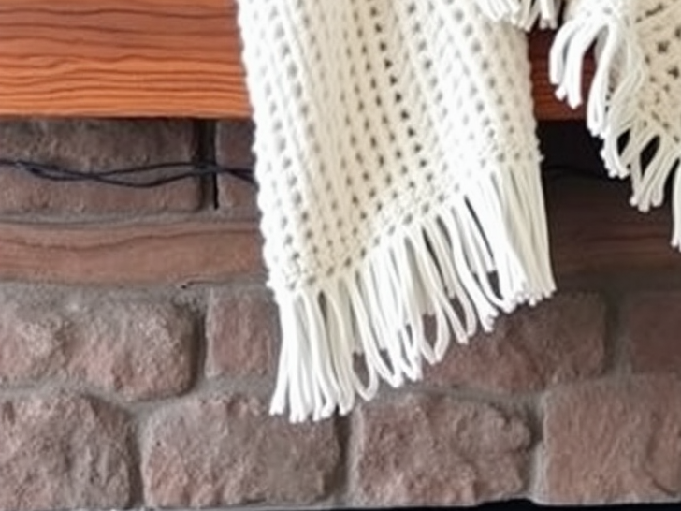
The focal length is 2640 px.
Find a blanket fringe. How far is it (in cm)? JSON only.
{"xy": [413, 297], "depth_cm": 227.2}
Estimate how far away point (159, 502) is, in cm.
249.7
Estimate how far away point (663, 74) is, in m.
2.281
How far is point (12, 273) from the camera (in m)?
2.453
